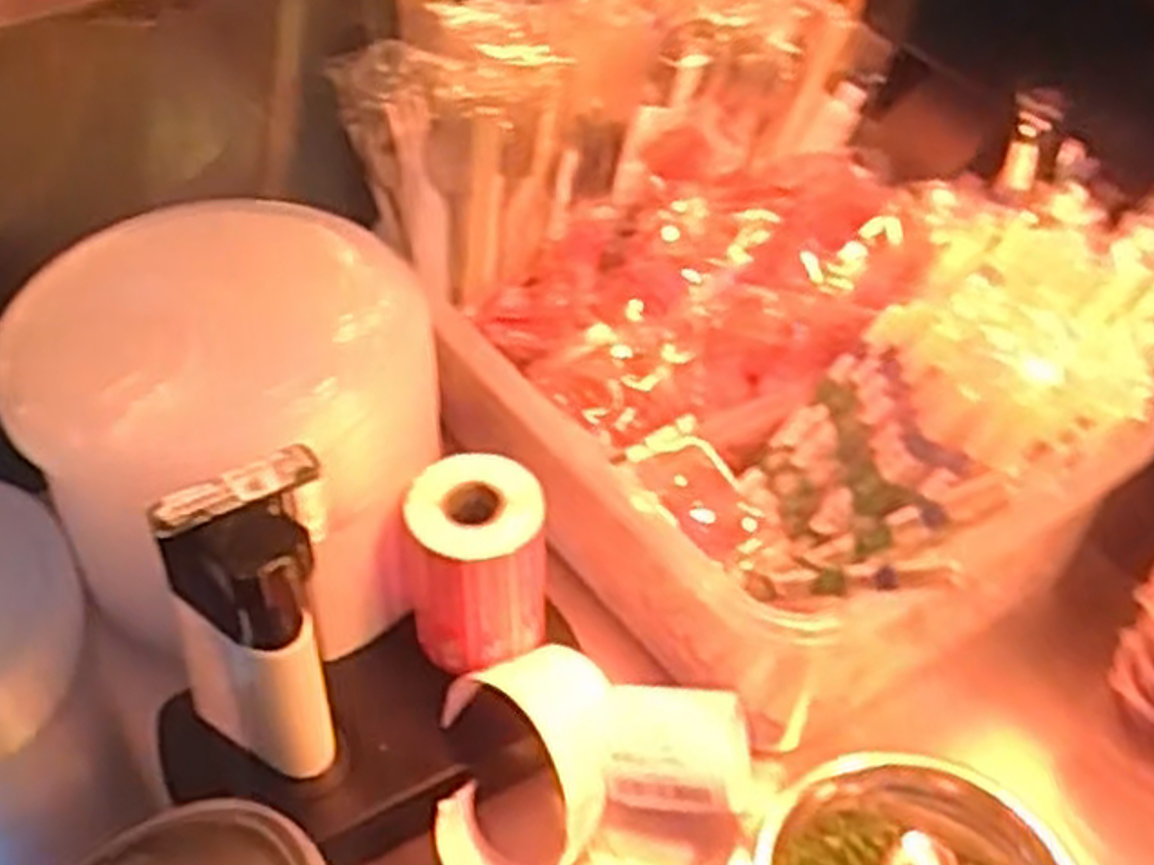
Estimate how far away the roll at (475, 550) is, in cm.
61.5
